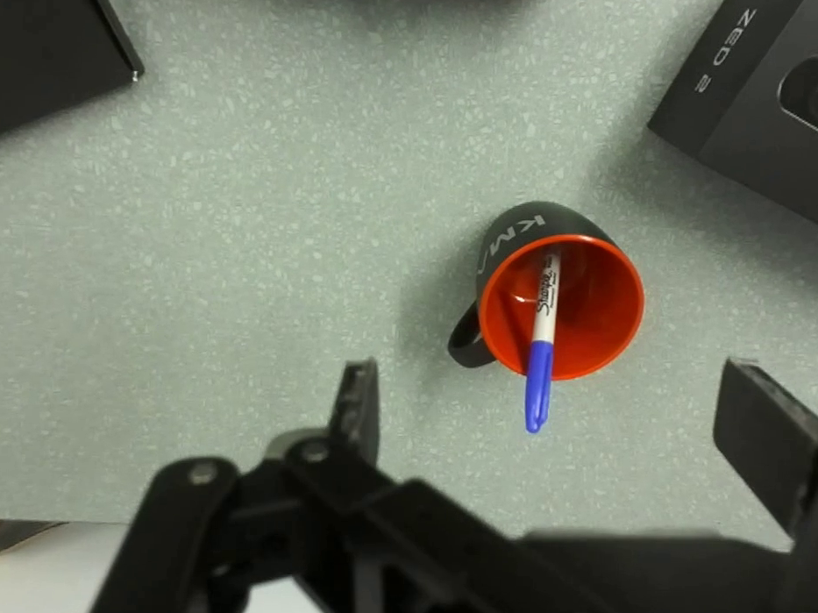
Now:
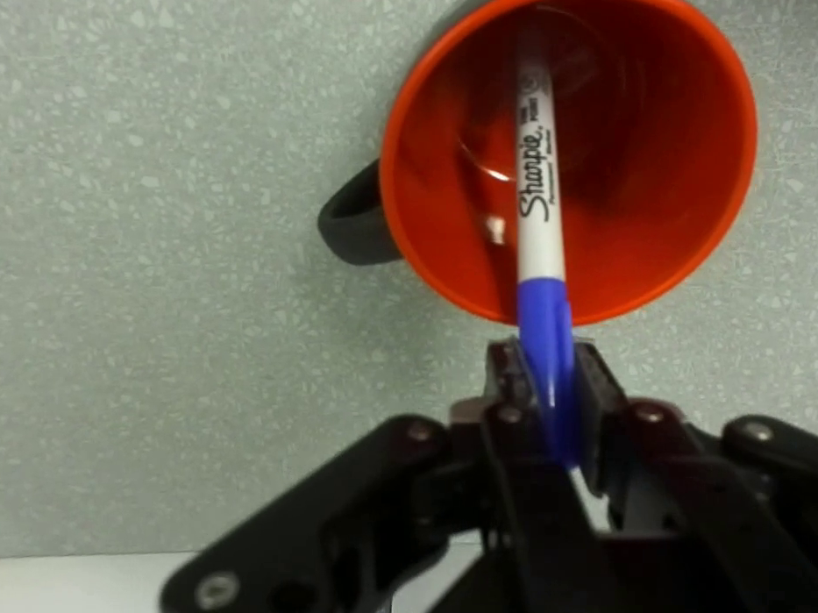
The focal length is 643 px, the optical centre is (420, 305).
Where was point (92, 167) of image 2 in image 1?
[286, 265]
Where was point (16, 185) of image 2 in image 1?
[235, 269]
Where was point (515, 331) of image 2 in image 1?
[510, 391]
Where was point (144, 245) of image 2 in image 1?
[299, 313]
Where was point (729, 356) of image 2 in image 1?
[632, 420]
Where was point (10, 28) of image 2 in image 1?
[268, 189]
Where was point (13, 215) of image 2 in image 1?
[226, 285]
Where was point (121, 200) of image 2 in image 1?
[296, 286]
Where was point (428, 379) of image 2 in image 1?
[452, 416]
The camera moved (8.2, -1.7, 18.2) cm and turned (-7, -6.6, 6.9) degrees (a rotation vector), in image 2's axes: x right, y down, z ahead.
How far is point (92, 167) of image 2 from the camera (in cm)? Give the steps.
Same point in image 1: (286, 265)
Lens distortion: small
Corrected for the turn = (286, 265) rotated by (7, 6.6, -6.9) degrees = (352, 199)
Disparity in x = 352 - 92 = 260 px
Pixels from centre = 352 - 420 = -68 px
Depth = (focal length * move right - pixels from centre * move ahead) / disparity = (643 * 8.2 - (-68) * 18.2) / 260 = (5272.6 - (-1237.6)) / 260 = 6510.2 / 260 = 25.0 cm
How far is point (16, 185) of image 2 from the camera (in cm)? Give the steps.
Same point in image 1: (235, 269)
Lens distortion: small
Corrected for the turn = (235, 269) rotated by (7, 6.6, -6.9) degrees = (304, 209)
Disparity in x = 304 - 16 = 288 px
Pixels from centre = 304 - 420 = -116 px
Depth = (focal length * move right - pixels from centre * move ahead) / disparity = (643 * 8.2 - (-116) * 18.2) / 288 = (5272.6 - (-2111.2)) / 288 = 7383.8 / 288 = 25.6 cm
